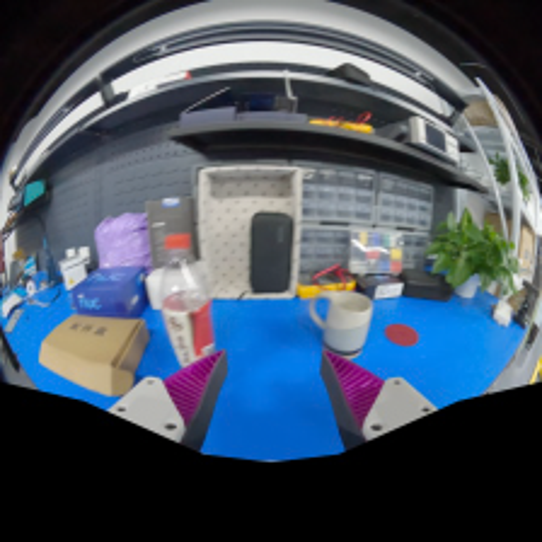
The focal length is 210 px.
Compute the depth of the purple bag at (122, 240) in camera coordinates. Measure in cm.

50.8 centimeters

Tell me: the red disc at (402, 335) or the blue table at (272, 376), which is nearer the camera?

the blue table

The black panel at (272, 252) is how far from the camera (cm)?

53.6 centimeters

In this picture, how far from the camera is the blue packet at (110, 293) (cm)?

36.7 centimeters

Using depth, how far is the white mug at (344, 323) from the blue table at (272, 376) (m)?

0.147 meters

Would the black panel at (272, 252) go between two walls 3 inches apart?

nope

